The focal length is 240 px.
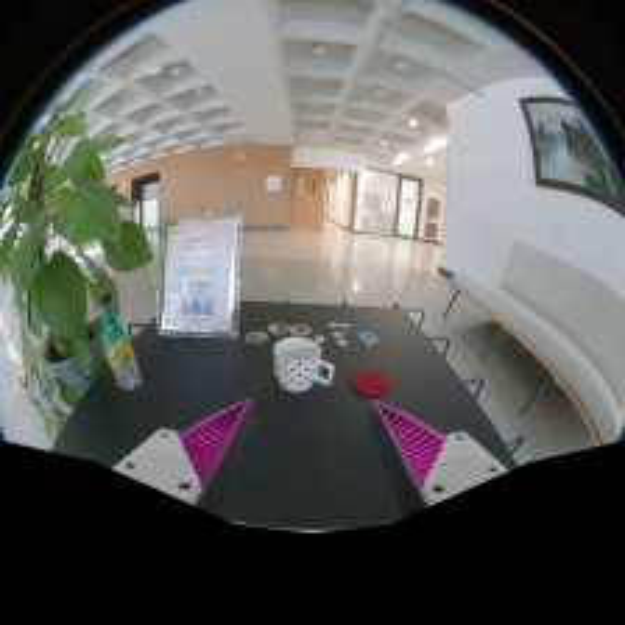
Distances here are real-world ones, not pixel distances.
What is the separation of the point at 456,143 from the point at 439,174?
4537 millimetres

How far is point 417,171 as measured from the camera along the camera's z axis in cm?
628.7

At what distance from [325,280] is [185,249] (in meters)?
2.182

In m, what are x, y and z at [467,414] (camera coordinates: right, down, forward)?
(0.326, 0.216, 0.404)

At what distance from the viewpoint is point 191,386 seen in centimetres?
44.3

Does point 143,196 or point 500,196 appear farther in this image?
point 143,196

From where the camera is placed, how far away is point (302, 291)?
7.641ft

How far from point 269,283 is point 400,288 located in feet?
4.674

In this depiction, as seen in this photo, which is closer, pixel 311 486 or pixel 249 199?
pixel 311 486

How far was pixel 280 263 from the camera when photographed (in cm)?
335.8

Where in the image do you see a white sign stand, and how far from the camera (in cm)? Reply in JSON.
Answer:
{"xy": [199, 280], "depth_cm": 60.7}

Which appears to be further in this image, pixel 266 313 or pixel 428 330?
pixel 428 330

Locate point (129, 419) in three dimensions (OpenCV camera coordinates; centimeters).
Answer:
(-34.0, 20.1, 31.8)

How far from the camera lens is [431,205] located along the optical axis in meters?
6.880

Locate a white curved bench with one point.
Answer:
[531,313]

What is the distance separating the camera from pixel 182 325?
0.609 meters

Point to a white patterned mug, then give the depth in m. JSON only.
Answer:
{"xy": [302, 364], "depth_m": 0.432}

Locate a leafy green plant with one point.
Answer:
(82,216)

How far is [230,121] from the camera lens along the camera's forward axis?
13.116ft

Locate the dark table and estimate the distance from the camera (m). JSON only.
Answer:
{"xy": [280, 447], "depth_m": 0.341}

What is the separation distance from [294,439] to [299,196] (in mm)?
7630

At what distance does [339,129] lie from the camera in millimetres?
5035
